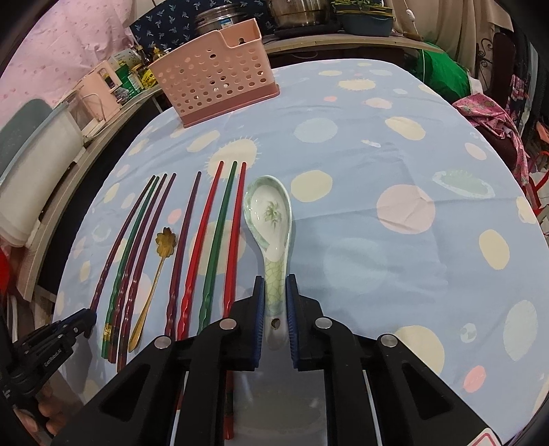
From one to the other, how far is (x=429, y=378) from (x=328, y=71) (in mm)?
458

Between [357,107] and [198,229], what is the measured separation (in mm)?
233

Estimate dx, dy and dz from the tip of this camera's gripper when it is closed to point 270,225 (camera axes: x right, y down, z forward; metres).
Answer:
(-0.005, -0.040, 0.025)

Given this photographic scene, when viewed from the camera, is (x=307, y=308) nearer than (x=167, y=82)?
Yes

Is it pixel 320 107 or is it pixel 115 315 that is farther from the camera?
pixel 320 107

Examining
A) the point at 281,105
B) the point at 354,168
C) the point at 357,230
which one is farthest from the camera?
the point at 281,105

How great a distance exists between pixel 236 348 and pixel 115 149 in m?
0.78

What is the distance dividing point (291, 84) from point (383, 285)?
1.172 feet

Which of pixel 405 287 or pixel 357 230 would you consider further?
pixel 357 230

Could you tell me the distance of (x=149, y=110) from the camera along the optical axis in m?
0.60

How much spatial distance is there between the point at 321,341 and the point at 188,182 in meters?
0.22

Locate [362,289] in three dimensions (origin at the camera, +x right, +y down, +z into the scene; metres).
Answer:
(0.053, 0.036, 0.118)

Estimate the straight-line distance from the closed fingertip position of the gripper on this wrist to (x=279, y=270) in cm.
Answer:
1.2

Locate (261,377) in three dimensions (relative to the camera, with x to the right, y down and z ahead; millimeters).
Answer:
(-9, 89, 106)

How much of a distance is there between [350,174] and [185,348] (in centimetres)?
16.6

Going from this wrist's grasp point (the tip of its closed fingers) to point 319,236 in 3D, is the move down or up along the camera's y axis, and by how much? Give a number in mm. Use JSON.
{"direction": "up", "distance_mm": 33}

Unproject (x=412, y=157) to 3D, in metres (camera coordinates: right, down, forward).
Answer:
(0.126, -0.067, 0.158)

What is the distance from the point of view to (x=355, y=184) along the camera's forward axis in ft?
0.52

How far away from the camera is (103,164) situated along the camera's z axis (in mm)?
518

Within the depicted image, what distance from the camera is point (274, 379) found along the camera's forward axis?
0.10m

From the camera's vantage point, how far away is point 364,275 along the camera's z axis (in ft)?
0.40

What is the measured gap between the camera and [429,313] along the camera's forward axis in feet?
0.32

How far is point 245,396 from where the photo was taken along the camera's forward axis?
101 mm

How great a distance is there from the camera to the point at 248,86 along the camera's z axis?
280 mm

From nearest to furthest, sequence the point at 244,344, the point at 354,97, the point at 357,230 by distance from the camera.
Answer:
the point at 244,344 < the point at 357,230 < the point at 354,97

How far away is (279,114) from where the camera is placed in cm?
25.3

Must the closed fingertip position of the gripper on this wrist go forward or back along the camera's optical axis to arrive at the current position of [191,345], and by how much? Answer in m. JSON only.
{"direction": "back", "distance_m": 0.063}
